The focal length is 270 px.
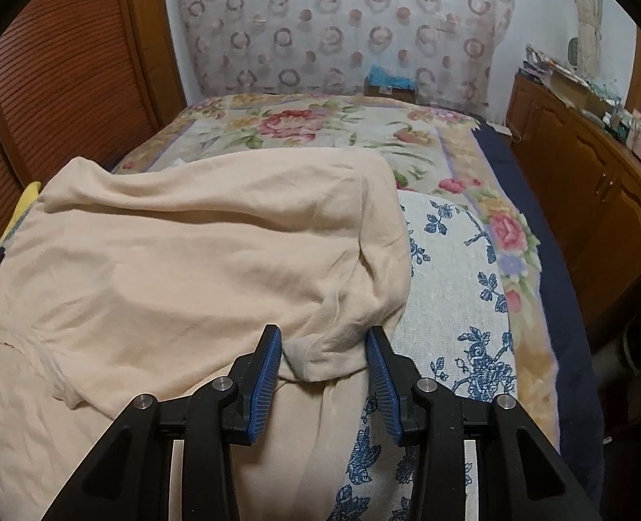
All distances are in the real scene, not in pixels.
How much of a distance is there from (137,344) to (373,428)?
128 mm

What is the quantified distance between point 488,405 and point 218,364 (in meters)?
0.12

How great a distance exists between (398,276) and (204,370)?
108mm

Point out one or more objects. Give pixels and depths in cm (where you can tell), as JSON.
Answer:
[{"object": "wooden cabinet", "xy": [595, 182]}, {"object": "floral quilt", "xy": [312, 124], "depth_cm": 92.3}]

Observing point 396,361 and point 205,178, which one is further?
point 205,178

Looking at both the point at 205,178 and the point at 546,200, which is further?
the point at 546,200

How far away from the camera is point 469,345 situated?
4.83 inches

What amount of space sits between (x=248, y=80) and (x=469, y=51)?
61.28 inches

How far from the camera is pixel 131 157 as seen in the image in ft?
2.51

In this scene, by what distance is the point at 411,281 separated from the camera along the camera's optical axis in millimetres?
150

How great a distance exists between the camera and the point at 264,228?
0.545 feet

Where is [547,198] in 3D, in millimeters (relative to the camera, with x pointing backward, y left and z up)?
(-1055, -1213, 334)

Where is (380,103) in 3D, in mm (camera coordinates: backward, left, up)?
(-1050, -263, 694)

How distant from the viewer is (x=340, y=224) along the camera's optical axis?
0.517 feet

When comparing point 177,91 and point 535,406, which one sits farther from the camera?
point 177,91

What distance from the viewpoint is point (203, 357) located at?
12.1 cm

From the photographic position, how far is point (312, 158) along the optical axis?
0.598 feet

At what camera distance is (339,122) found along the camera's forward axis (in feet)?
3.04
